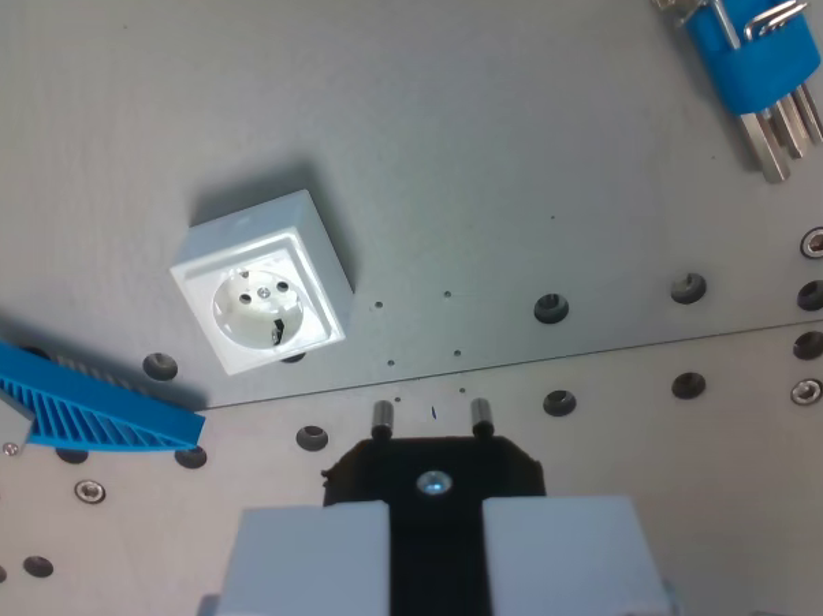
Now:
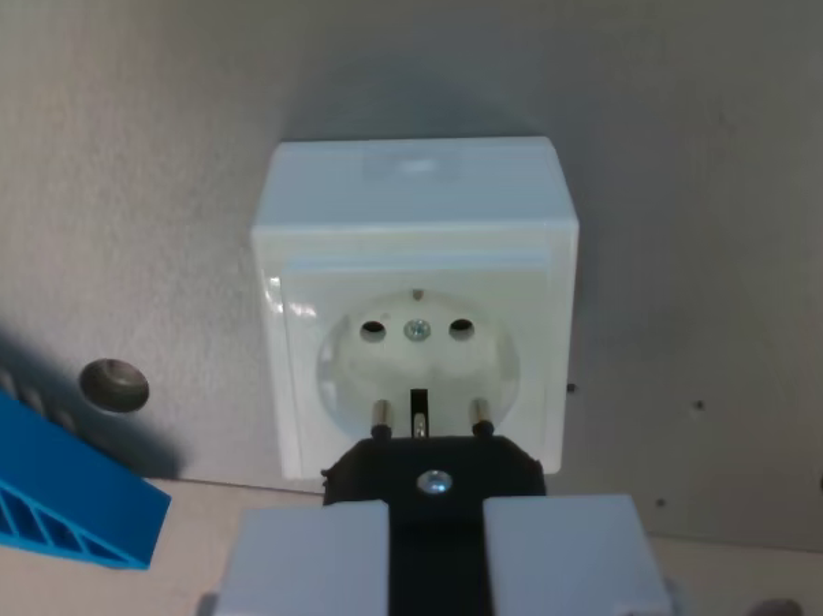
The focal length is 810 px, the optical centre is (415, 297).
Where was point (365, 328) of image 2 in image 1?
[241, 298]
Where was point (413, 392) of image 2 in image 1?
[275, 321]
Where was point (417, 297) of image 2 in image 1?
[245, 275]
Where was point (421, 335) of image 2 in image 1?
[267, 294]
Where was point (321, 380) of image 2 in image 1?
[222, 324]
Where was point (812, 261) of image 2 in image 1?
[459, 206]
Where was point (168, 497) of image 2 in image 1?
[204, 417]
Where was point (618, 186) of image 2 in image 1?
[348, 200]
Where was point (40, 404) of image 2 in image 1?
[129, 387]
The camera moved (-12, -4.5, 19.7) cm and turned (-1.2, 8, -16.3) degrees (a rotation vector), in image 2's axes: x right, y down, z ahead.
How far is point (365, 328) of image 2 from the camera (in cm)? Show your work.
In image 1: (241, 298)
Lens distortion: small
Without the rotation = (241, 298) rotated by (1.2, -8, 16.3) degrees = (129, 214)
Disparity in x = 129 - 365 = -236 px
Pixels from centre = 129 - 415 = -286 px
Depth = (focal length * move right - pixels from centre * move ahead) / disparity = (810 * (-12) - (-286) * 19.7) / (-236) = (-9720 - (-5634.2)) / (-236) = -4085.8 / (-236) = 17.3 cm
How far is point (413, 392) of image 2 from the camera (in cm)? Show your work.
In image 1: (275, 321)
Lens distortion: small
Without the rotation = (275, 321) rotated by (1.2, -8, 16.3) degrees = (158, 247)
Disparity in x = 158 - 413 = -255 px
Pixels from centre = 158 - 415 = -257 px
Depth = (focal length * move right - pixels from centre * move ahead) / disparity = (810 * (-12) - (-257) * 19.7) / (-255) = (-9720 - (-5062.9)) / (-255) = -4657.1 / (-255) = 18.3 cm
